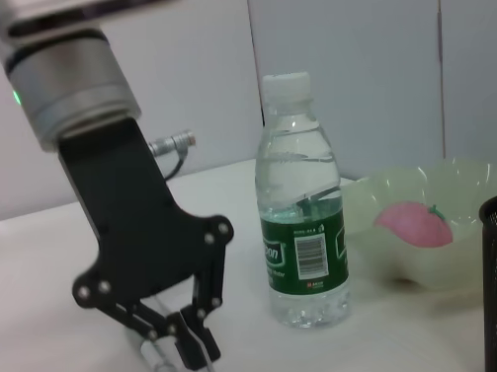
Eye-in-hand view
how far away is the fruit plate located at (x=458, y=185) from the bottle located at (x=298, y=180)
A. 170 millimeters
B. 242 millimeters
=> B
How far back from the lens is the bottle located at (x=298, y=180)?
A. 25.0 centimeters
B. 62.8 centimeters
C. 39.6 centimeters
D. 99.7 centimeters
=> C
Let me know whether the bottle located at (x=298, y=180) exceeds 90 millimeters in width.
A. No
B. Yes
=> A
